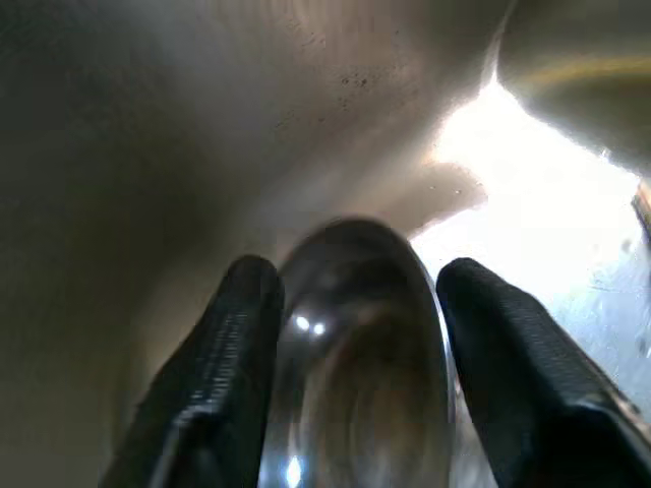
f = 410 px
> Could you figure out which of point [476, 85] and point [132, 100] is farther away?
It's point [476, 85].
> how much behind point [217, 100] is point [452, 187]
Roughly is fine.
Close to 7cm.
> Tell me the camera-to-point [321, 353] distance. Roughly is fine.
Close to 16cm.
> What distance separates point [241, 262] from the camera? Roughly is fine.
About 9cm.
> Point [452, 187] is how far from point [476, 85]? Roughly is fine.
I'd say 6cm.
